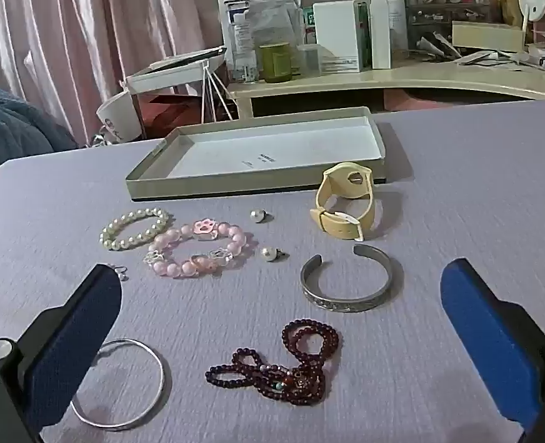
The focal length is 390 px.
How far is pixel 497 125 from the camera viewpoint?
0.466 metres

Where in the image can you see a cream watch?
(345,202)

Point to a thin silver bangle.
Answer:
[124, 383]

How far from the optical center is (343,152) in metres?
0.470

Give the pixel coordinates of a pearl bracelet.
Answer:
(134, 227)

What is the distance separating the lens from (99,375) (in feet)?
0.741

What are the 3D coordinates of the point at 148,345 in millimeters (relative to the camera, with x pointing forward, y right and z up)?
(247, -84, -88)

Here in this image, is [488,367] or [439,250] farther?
[439,250]

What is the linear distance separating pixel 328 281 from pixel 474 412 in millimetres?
144

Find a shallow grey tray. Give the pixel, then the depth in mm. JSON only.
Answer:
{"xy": [158, 180], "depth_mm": 417}

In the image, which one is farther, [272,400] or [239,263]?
[239,263]

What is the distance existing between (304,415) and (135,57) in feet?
4.104

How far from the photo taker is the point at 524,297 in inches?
8.71

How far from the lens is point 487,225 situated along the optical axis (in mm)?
294

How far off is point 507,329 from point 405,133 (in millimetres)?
459

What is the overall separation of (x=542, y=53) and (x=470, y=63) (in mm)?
221

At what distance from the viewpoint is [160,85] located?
2.740ft

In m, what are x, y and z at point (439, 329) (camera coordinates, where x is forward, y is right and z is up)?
(0.221, 0.103, -0.071)

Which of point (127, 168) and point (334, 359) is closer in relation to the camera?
point (334, 359)

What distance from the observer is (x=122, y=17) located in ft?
3.505

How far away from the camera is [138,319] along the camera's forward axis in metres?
0.271

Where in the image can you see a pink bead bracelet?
(199, 249)

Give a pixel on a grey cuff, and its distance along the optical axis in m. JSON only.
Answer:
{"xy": [349, 280], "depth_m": 0.277}
